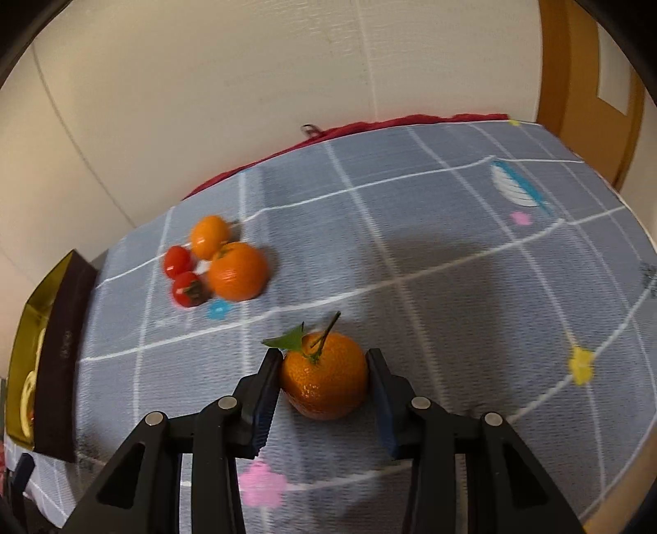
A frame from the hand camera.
Is it the case that the spot at pixel (353, 488) is closer to the camera than the spot at pixel (422, 192)?
Yes
What's the camera depth reading for the spot at pixel (227, 412) in centimetres? Tell me briefly.
Approximately 7.0 centimetres.
What's the camera depth reading for the spot at pixel (185, 178) in centimetres? Tell me briefly.
It's 28.7 centimetres away.
